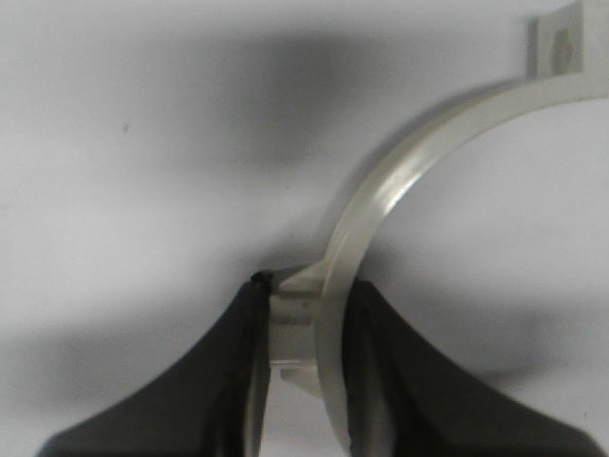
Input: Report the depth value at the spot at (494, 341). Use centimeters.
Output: The depth is 13.8 cm.
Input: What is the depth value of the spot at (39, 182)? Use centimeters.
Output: It's roughly 11.2 cm from the lens.
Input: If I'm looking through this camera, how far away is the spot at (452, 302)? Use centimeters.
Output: Looks like 13.3 cm.
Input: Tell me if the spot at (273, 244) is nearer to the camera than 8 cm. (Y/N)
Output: N
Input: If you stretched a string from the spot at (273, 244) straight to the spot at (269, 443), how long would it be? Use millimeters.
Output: approx 57 mm
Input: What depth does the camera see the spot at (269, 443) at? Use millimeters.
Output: That's 136 mm.
